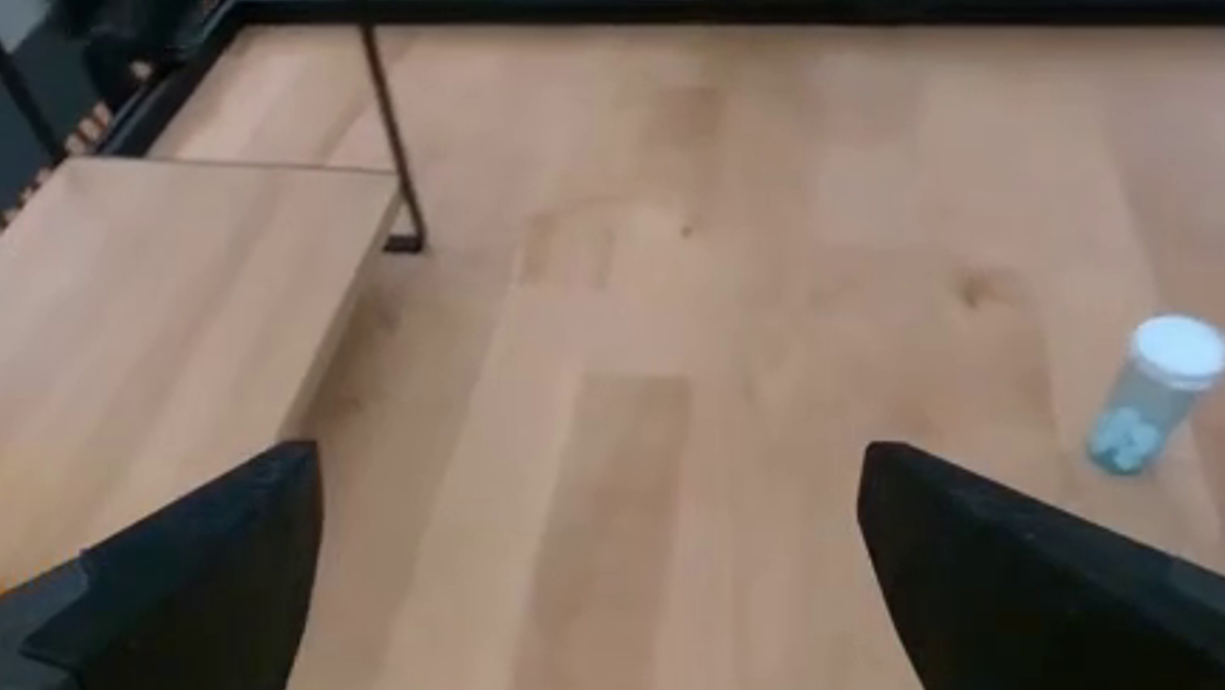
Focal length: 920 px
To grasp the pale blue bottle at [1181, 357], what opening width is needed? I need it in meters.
0.026 m

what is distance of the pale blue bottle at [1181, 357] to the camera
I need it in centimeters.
29.4 cm

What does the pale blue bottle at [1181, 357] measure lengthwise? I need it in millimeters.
62 mm

